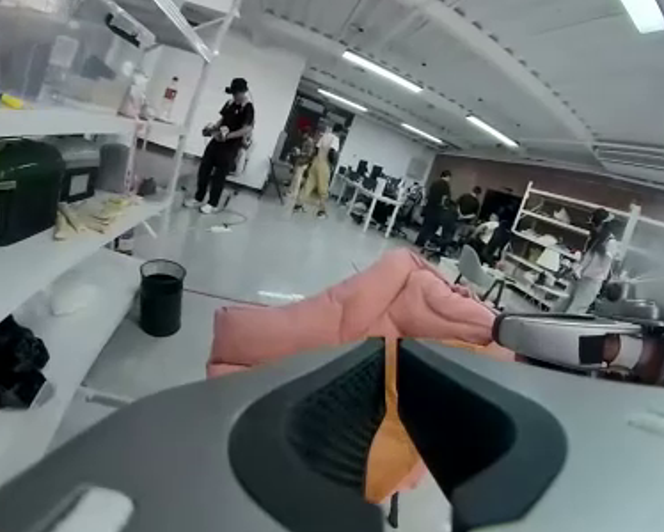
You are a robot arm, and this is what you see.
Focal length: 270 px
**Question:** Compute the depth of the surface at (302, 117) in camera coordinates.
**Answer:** About 4.44 m.

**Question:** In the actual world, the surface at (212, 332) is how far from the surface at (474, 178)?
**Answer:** About 5.36 m.

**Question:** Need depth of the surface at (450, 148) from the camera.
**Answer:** About 4.52 m.

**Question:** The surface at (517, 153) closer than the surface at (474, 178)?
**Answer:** Yep.

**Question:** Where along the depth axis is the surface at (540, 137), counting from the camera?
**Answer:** About 3.35 m.

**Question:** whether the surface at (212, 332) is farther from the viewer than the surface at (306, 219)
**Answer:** Nope.

